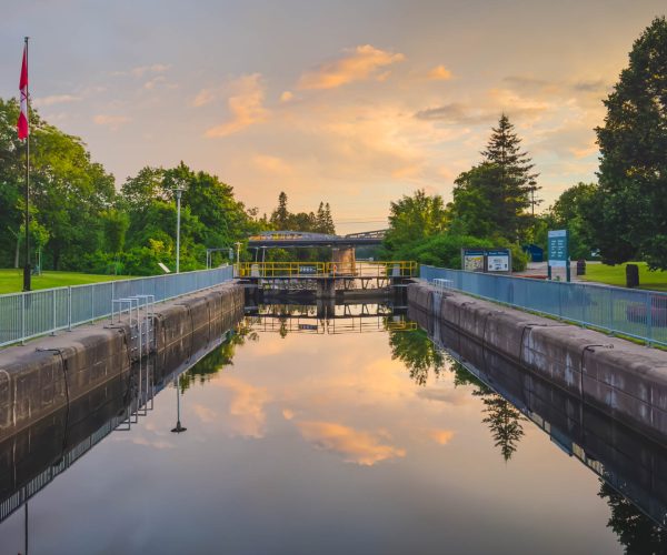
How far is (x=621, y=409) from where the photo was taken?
11.8m

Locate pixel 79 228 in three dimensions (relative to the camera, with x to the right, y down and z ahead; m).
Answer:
(-25.73, -5.01, 64.44)

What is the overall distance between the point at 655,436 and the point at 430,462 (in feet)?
12.3

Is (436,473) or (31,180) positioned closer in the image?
(436,473)

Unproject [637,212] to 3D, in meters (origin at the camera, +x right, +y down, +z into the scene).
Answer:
(13.46, -2.88, 28.16)

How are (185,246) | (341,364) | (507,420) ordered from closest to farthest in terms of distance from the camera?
(507,420)
(341,364)
(185,246)

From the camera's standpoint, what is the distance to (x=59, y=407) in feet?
42.0

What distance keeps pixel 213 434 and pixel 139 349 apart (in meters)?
7.43

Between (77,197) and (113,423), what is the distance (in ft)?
192

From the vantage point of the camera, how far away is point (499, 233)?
7044 cm

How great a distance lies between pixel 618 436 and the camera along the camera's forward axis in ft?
36.6

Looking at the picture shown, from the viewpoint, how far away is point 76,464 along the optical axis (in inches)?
400

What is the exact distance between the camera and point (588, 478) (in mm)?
9523

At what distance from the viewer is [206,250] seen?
197 ft

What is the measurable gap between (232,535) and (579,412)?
8.34m

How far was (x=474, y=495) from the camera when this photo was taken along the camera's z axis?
8922mm

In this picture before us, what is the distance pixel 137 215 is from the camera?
6944 cm

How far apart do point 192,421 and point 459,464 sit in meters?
5.63

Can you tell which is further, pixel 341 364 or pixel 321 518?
pixel 341 364

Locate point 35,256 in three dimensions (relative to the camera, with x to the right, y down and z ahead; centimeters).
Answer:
(-2910, -201, 6203)

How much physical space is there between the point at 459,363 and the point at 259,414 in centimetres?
869

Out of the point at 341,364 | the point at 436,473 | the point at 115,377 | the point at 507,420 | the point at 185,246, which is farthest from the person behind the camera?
the point at 185,246

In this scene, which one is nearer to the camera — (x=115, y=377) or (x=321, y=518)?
(x=321, y=518)
